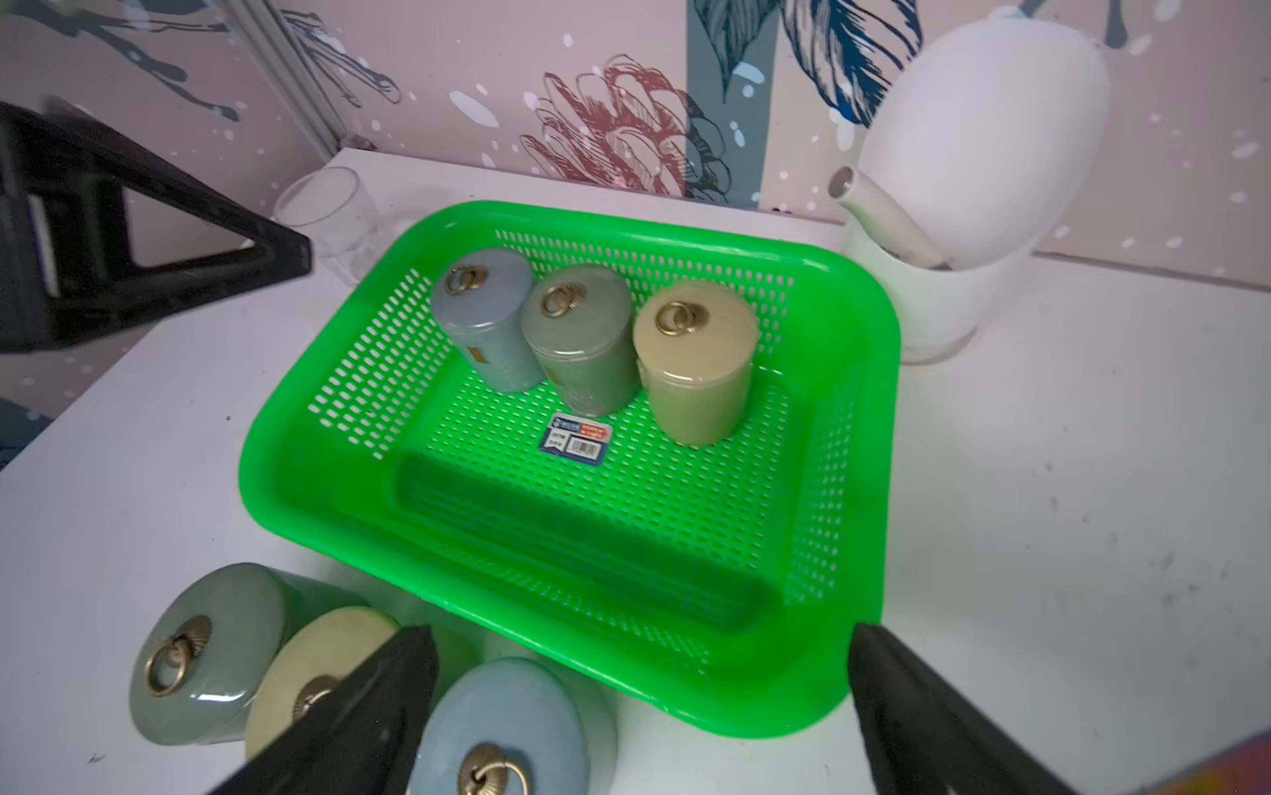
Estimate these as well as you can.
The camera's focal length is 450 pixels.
estimated depth of the basket:
303 millimetres
the tea canister at pixel (695, 324) vs the basket bigger:
The basket
est. length of the green canister at pixel (576, 313):
110 millimetres
distance from camera to the tea canister at pixel (695, 324):
285 millimetres
the basket width estimate:
268 millimetres
depth of the green canister at pixel (576, 313):
304 millimetres
width (the green canister at pixel (576, 313)):
68 millimetres
